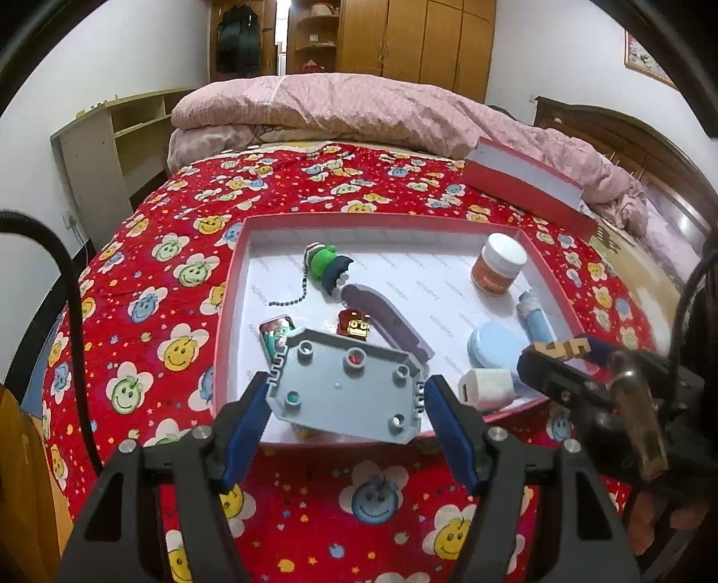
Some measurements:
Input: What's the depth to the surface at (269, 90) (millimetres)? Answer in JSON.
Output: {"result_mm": 570}
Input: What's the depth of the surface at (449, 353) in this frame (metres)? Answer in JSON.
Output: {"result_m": 0.187}
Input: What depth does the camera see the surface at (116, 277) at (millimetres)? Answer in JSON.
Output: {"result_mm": 203}
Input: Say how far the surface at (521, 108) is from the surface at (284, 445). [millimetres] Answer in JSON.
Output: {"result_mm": 3015}
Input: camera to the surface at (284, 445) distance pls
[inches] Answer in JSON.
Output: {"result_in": 4.5}
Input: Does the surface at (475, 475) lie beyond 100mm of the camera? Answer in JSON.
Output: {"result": false}
